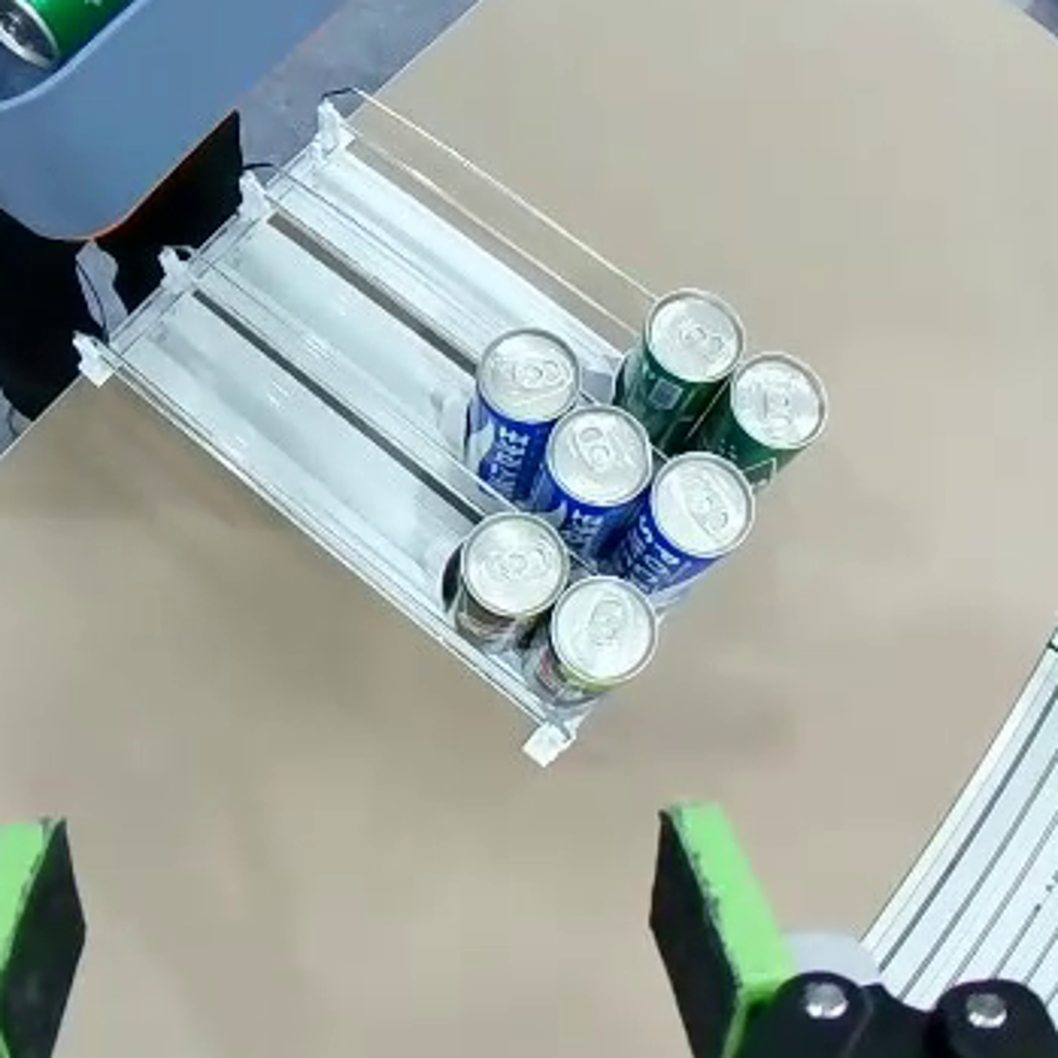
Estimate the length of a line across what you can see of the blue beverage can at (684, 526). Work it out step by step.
Physical span ≈ 4.7 cm
Edge pixels: (643, 503), (728, 550)
Span in the image = sqrt((728 - 643)^2 + (550 - 503)^2) = 97 px
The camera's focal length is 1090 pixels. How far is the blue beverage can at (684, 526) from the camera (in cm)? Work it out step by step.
Depth = focal length * physical span / span in the image = 1090 * 4.7 / 97 = 52.8 cm
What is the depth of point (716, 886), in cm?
12.1
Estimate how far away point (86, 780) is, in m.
0.607
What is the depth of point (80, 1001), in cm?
56.8
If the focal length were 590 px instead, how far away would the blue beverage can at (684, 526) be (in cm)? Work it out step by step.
Depth = focal length * physical span / span in the image = 590 * 4.7 / 97 = 28.6 cm
